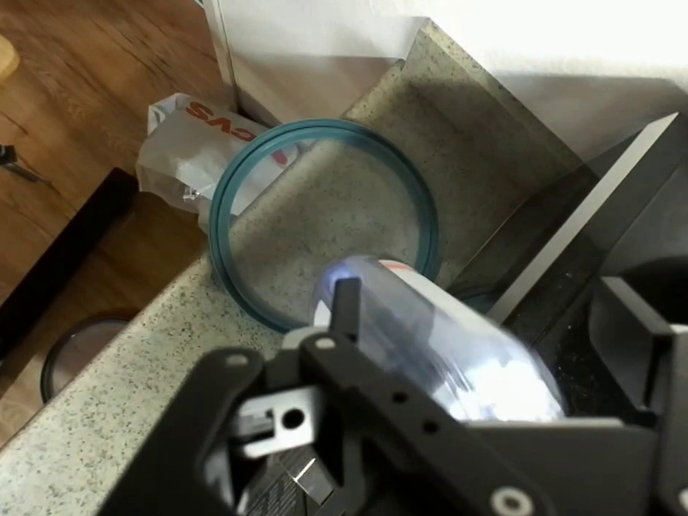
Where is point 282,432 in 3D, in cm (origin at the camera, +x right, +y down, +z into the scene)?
(-1.3, 3.8, 11.8)

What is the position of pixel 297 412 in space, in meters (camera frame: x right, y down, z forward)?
(-0.010, 0.034, 0.117)

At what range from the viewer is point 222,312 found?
60.4 centimetres

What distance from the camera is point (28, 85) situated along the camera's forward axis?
1.518 meters

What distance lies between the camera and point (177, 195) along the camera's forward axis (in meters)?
1.261

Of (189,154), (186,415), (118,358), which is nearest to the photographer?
(186,415)

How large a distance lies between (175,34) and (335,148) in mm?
1166

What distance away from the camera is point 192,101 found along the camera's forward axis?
1.276m

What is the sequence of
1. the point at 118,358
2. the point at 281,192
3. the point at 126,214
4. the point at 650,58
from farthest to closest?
the point at 126,214
the point at 281,192
the point at 118,358
the point at 650,58

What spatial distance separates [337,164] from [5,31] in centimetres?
136.6

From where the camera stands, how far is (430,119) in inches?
26.54

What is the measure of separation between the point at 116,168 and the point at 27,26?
48.4 cm

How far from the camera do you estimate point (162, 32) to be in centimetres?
158.2

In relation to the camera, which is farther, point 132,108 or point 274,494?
point 132,108

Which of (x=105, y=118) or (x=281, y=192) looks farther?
(x=105, y=118)

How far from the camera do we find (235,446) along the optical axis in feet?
0.352

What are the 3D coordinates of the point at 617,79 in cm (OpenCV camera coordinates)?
(23.5, -15.4, 44.6)

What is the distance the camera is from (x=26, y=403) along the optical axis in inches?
54.86

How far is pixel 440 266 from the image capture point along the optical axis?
0.637 meters

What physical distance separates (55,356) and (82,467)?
0.953 m

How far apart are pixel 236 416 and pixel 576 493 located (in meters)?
0.060

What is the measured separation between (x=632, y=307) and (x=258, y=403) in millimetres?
99

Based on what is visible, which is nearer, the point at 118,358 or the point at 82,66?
the point at 118,358
